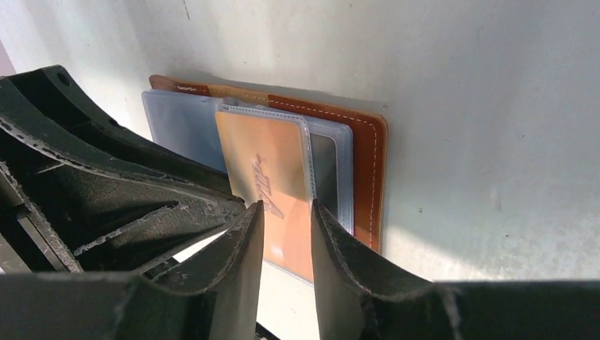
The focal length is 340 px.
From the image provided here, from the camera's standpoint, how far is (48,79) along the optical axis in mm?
157

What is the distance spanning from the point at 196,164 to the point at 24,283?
159 millimetres

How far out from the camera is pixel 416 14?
0.102 m

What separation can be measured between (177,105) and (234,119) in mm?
53

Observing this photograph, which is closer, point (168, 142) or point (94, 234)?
point (94, 234)

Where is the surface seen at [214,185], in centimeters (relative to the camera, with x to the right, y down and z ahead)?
(-4.6, 0.8, 18.6)

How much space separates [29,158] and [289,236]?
0.119 m

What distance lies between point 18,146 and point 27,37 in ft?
1.114

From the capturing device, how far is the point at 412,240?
138 mm

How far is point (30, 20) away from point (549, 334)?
46.2 cm

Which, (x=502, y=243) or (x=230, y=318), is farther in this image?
(x=502, y=243)

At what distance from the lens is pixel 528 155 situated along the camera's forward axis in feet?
0.322

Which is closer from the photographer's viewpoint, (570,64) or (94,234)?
(570,64)

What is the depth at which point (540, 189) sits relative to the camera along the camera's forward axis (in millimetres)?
100

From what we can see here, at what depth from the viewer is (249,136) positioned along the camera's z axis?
16.1cm

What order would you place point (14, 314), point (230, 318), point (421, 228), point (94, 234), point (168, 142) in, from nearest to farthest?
point (14, 314), point (230, 318), point (421, 228), point (94, 234), point (168, 142)

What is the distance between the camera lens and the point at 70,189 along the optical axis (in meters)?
0.150

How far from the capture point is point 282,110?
15.2cm

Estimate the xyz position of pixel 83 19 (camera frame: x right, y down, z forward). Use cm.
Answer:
(-16.6, -11.5, 25.6)

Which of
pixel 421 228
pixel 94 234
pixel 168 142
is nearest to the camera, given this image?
pixel 421 228

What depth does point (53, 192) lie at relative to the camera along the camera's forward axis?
145 millimetres

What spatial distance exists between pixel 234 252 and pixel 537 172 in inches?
3.45

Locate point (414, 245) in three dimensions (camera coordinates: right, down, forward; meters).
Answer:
(0.046, 0.030, 0.138)
